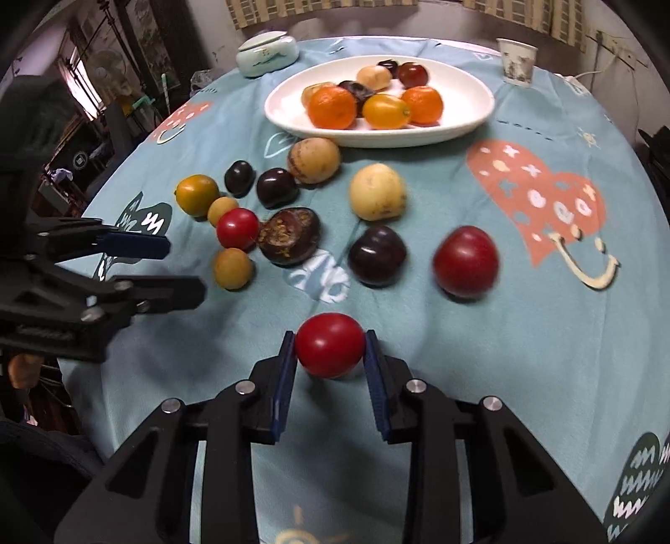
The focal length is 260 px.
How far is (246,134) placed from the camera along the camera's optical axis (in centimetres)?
26.8

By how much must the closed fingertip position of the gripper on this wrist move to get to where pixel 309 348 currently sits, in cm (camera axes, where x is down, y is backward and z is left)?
(-0.5, 2.5, 1.0)

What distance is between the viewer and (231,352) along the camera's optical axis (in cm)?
14.5

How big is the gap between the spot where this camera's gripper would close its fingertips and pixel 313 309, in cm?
2.9

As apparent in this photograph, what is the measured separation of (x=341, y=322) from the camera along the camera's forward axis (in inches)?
4.32

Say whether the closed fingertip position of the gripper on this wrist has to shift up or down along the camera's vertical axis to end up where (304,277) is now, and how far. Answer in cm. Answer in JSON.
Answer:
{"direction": "up", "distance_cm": 3.4}

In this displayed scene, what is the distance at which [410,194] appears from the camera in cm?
17.6

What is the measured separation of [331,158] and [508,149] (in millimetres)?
173

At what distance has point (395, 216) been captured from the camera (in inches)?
6.48

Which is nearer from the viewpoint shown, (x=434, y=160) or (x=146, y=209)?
(x=434, y=160)

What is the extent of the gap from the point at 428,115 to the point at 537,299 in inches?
7.10

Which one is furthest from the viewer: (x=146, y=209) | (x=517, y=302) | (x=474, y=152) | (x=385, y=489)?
(x=146, y=209)

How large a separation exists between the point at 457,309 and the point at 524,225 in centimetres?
8.9

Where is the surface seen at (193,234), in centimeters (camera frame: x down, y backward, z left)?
(-3.5, -20.3, 12.2)

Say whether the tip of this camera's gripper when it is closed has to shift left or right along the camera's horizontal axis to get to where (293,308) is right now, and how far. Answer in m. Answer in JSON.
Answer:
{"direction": "left", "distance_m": 0.024}

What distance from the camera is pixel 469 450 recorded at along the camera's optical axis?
0.190 ft

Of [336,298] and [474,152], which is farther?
[474,152]

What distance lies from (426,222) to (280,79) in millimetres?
394

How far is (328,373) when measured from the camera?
0.347ft

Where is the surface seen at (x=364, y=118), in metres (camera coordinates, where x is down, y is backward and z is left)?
(-0.139, -0.198, -0.030)

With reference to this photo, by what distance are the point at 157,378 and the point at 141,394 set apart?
2.4 cm

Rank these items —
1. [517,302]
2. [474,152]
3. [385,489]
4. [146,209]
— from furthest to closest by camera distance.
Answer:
[146,209]
[474,152]
[517,302]
[385,489]

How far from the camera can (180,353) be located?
0.492 ft

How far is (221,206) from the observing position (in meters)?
0.184

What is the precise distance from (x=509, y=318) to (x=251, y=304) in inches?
6.29

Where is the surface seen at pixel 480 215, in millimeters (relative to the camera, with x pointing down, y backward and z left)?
(-41, -157, -105)

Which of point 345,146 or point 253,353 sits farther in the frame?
point 345,146
